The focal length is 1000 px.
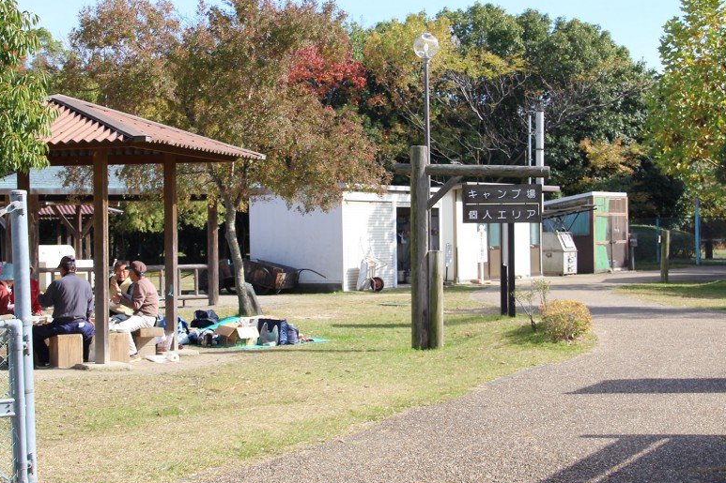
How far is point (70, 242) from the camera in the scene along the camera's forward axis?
108ft

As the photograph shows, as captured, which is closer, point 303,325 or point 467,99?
point 303,325

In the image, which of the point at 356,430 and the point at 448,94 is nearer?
the point at 356,430

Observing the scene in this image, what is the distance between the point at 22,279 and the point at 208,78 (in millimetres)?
12586

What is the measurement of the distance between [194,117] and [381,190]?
5.62m

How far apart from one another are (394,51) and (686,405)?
33019 mm

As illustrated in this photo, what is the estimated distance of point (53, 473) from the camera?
669 cm

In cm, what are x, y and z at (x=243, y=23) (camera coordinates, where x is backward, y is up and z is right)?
(-1806, 397, -217)

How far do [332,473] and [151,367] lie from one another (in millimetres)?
6357

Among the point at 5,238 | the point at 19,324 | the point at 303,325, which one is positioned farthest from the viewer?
the point at 5,238

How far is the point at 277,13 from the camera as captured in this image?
18.1m

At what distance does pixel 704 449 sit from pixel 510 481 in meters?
1.58

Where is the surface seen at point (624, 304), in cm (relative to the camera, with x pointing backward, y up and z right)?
(-2075, -129, 536)

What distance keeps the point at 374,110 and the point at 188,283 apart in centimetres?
1238

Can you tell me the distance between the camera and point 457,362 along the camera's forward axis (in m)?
12.3

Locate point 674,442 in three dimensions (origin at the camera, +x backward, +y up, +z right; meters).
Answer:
(-7.26, -1.44, 2.23)

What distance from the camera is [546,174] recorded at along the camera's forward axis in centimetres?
1468

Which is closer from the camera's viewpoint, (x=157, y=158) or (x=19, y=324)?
(x=19, y=324)

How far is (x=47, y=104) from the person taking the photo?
453 inches

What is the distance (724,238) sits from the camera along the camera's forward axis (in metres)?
46.0

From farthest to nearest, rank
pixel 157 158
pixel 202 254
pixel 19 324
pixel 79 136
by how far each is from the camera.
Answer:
1. pixel 202 254
2. pixel 157 158
3. pixel 79 136
4. pixel 19 324

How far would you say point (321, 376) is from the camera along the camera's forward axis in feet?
37.2

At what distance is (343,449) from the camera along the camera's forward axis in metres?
7.35
